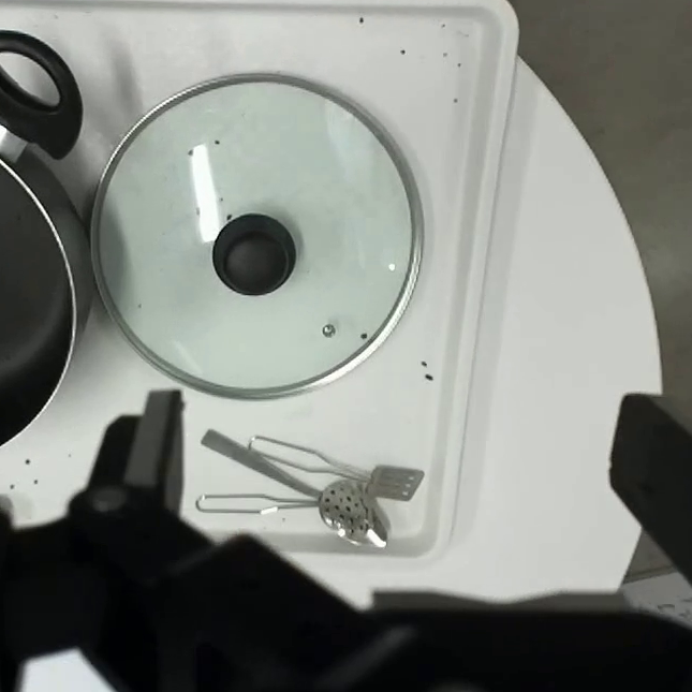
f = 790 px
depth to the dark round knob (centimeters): 53.8
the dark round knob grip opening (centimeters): 5.9
